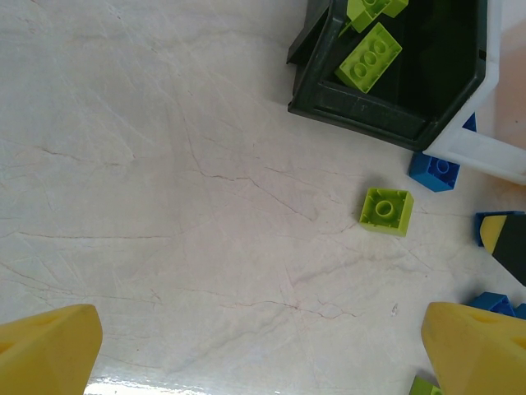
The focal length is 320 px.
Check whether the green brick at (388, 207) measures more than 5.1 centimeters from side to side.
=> No
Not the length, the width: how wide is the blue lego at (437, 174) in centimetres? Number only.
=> 2.6
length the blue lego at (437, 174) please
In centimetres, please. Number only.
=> 3.8
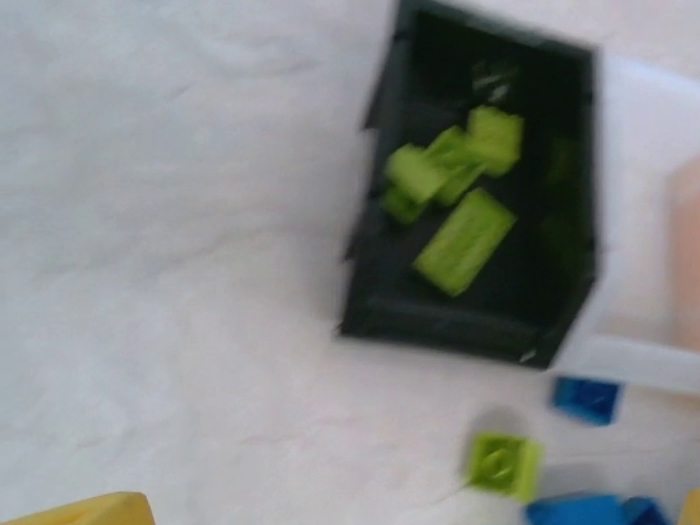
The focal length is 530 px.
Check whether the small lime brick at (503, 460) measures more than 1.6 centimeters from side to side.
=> Yes
